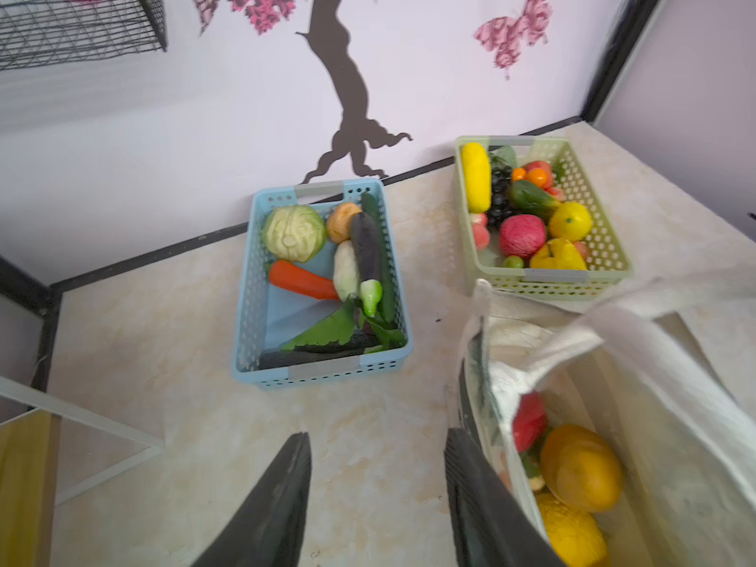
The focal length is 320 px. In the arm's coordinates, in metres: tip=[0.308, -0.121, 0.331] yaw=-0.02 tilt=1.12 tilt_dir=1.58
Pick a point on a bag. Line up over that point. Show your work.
Bag: at (718, 502)
Going straight down, the gripper lands at: (389, 507)
Offset right in the image ≈ 0.194 m
Offset up in the image ≈ -0.009 m
Image right, in the arm's axes = (cos(yaw), sin(yaw)) = (cos(-0.02), sin(-0.02)) = (1.000, -0.020)
Image up, in the arm's axes = (-sin(yaw), cos(yaw)) = (0.020, 1.000)
Move = offset right · image right + offset up · image up = 0.194 · (1.000, -0.020) + (-0.009) · (0.020, 1.000) = (0.194, -0.013) m
Goal = tip + move = (0.308, -0.121) + (0.194, -0.013) = (0.502, -0.134) m
Distance to move = √(0.194² + (-0.013)²) = 0.194 m
Already lined up (within 0.02 m)? 0.194 ≥ 0.02, so no
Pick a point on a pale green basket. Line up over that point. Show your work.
Pale green basket: at (545, 284)
Going straight down, the gripper lands at: (389, 507)
Offset right in the image ≈ 0.229 m
Offset up in the image ≈ 0.236 m
Image right, in the arm's axes = (cos(yaw), sin(yaw)) = (cos(-0.02), sin(-0.02)) = (1.000, -0.020)
Image up, in the arm's axes = (-sin(yaw), cos(yaw)) = (0.020, 1.000)
Move = offset right · image right + offset up · image up = 0.229 · (1.000, -0.020) + 0.236 · (0.020, 1.000) = (0.234, 0.231) m
Goal = tip + move = (0.308, -0.121) + (0.234, 0.231) = (0.542, 0.110) m
Distance to move = √(0.234² + 0.231²) = 0.329 m
Already lined up (within 0.02 m)? 0.329 ≥ 0.02, so no
